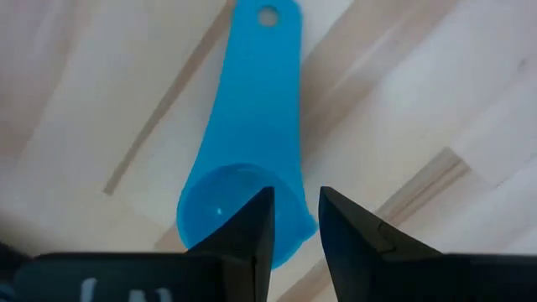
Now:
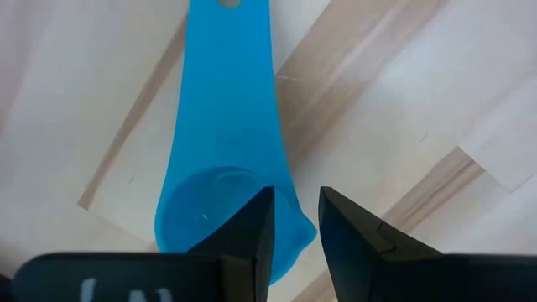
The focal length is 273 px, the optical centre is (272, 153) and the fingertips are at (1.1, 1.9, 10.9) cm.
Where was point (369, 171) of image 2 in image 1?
[368, 167]
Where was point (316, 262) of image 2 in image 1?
[317, 250]
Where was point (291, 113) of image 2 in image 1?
[305, 107]
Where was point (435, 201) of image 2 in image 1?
[425, 196]
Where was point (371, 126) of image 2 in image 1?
[373, 124]
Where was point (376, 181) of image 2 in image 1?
[374, 176]
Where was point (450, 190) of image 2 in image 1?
[440, 185]
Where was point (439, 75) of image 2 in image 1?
[435, 80]
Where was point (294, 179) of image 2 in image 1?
[303, 172]
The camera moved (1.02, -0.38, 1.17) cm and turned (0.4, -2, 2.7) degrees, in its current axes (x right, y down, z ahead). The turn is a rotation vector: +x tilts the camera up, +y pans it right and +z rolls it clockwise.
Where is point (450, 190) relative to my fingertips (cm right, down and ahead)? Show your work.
Match in image 1: (440, 185)
Lens distortion: small
With the camera's turn undone = (440, 185) rotated by (-0.4, 2, -2.7) degrees = (455, 179)
Shift in y = 179 − 190 = -11 px
Pixels from centre = 179 − 153 = 26 px
Depth = (focal length × move down − pixels from centre × move ahead) ÷ shift = (273 × (-0.38) − 26 × 1.17) ÷ (-11) = (-103.74 − 30.42) ÷ (-11) = -134.16 ÷ (-11) = 12.2 cm
Right of the camera ≈ 8.1 cm
Down from the camera ≈ 1.6 cm
From the fingertips = (right, down, depth) − fingertips = (8.1, 1.6, 12.2) − (1.1, 1.9, 10.9) = (7.0, -0.3, 1.3) cm
Between the fingers? no
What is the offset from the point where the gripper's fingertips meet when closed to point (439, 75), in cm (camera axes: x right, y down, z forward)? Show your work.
Match in image 1: (435, 80)
Lens distortion: small
With the camera's turn undone = (435, 80) rotated by (-0.4, 2, -2.7) degrees = (444, 73)
Shift in x = 444 − 439 = 5 px, too small to triangulate
Estimated depth ≈ 11.3 cm
Right of the camera = (x − centre x) × depth ÷ focal length = (439 − 272) × 11.3 ÷ 273 = 6.9 cm
Down from the camera = (y − centre y) × depth ÷ focal length = (75 − 153) × 11.3 ÷ 273 = -3.2 cm
From the fingertips = (right, down, depth) − fingertips = (6.9, -3.2, 11.3) − (1.1, 1.9, 10.9) = (5.8, -5.1, 0.4) cm
Between the fingers? no
